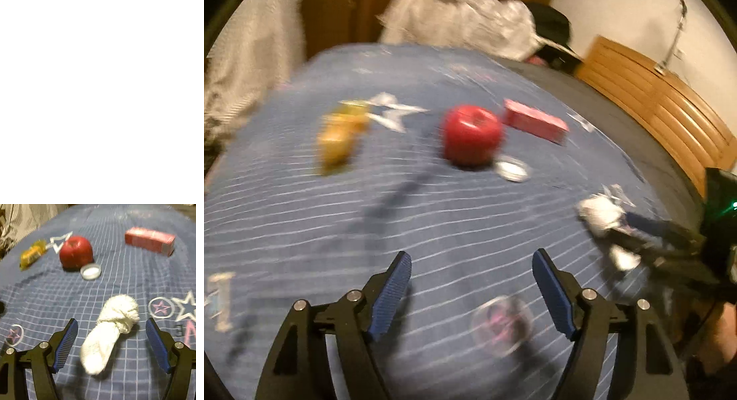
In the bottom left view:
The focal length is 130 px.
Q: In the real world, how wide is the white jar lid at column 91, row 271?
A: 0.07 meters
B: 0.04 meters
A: B
